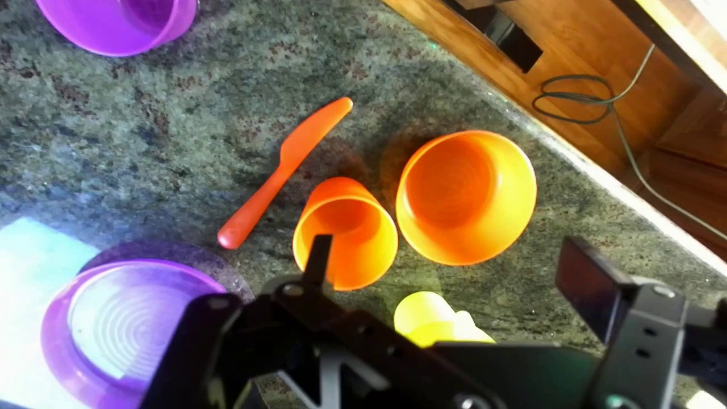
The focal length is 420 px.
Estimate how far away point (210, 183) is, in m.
0.36
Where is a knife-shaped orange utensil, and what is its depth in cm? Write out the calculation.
Pixel: (306, 135)
Endpoints: (220, 244), (338, 99)
Apparent size = sqrt((338 - 220)**2 + (244 - 99)**2) = 187 px
Physical size ~ 16.6 cm
Distance from the camera = focal length * physical size / apparent size = 420 * 16.6 / 187 = 37.3 cm
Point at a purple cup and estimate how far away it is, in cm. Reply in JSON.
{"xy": [115, 27], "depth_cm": 28.4}
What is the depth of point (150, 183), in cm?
35.7
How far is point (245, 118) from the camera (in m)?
0.35
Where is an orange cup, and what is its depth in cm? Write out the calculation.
Pixel: (466, 193)
Endpoints: (450, 135), (481, 260)
Apparent size = sqrt((481 - 450)**2 + (260 - 135)**2) = 129 px
Physical size ~ 11.5 cm
Distance from the camera = focal length * physical size / apparent size = 420 * 11.5 / 129 = 37.4 cm
